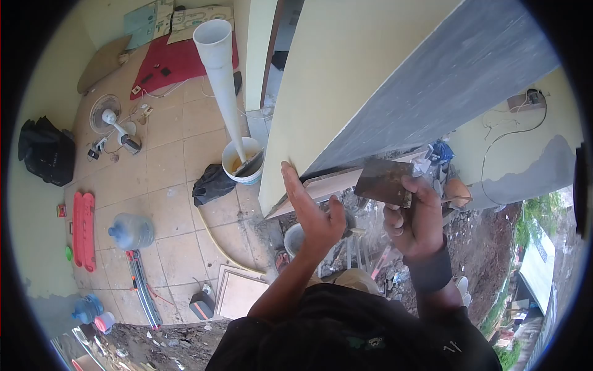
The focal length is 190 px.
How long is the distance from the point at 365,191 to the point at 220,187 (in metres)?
1.230

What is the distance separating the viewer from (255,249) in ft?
4.562

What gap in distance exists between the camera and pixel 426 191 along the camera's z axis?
20.3 centimetres

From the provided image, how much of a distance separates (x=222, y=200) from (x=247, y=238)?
1.146 ft

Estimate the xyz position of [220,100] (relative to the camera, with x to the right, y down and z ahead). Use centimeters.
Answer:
(-11.7, -13.4, 24.3)

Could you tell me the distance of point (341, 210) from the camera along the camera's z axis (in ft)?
1.029

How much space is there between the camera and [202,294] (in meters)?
1.099

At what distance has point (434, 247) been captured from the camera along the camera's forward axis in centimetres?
19.9

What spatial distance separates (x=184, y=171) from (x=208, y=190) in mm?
389

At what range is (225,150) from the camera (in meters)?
1.139

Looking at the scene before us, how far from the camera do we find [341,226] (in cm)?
30.9

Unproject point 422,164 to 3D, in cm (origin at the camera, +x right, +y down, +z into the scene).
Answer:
(137.7, -28.6, 177.9)

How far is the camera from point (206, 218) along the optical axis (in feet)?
4.370

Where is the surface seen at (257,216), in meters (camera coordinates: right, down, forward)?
(-0.316, 0.197, 1.429)

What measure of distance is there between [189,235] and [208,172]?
524 mm

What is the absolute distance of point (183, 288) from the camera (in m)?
1.169

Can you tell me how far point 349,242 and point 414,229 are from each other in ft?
4.724
